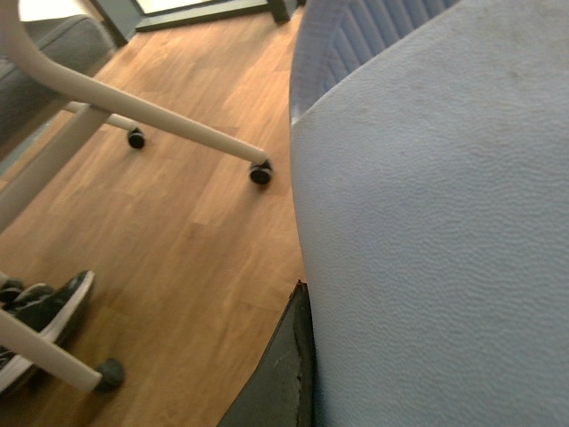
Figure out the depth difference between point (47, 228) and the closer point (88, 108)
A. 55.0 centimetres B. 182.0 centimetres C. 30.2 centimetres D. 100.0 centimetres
A
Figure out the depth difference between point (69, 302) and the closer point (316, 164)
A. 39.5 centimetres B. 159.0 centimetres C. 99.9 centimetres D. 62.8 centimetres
D
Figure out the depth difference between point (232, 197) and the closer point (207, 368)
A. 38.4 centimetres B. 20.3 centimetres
B
